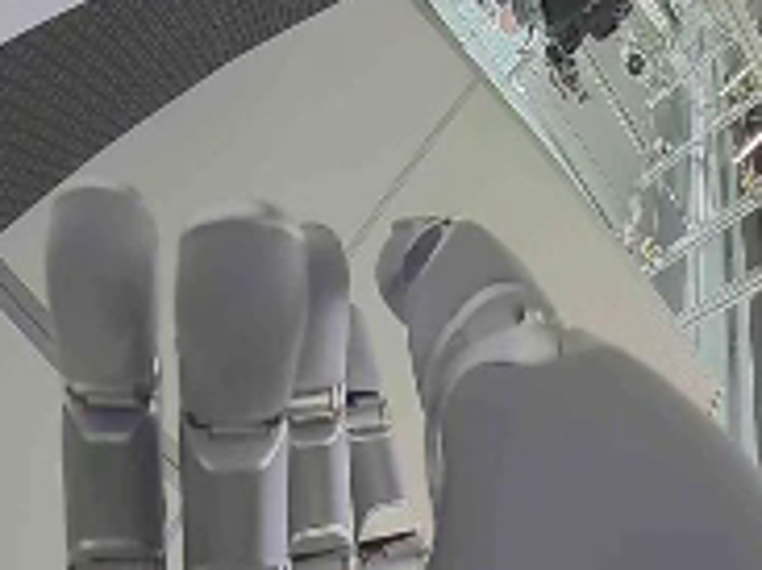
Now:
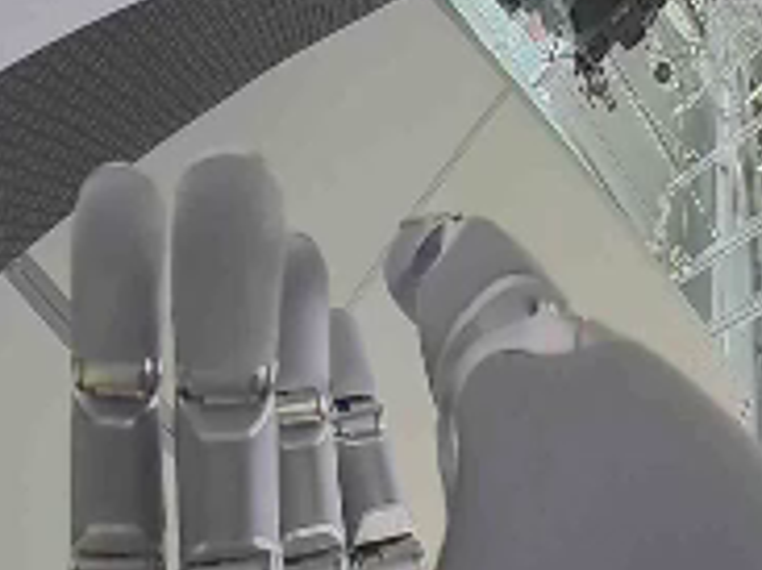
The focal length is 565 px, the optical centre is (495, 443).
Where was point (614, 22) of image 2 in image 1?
[586, 13]
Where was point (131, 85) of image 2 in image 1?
[80, 85]
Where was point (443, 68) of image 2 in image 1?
[411, 60]
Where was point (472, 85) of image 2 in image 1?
[441, 77]
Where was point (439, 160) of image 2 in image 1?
[406, 152]
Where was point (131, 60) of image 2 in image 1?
[79, 60]
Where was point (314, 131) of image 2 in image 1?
[280, 124]
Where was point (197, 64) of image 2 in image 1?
[149, 62]
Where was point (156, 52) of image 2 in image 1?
[104, 51]
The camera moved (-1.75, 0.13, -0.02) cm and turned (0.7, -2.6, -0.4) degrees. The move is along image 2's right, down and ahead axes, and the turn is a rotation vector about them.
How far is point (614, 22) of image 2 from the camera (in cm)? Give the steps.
Match in image 1: (586, 13)
Lens distortion: too large to triangulate
Depth by eye ~ 198.8 cm
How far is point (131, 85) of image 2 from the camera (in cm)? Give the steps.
Match in image 1: (80, 85)
Lens distortion: too large to triangulate
Depth by eye ~ 27.4 cm
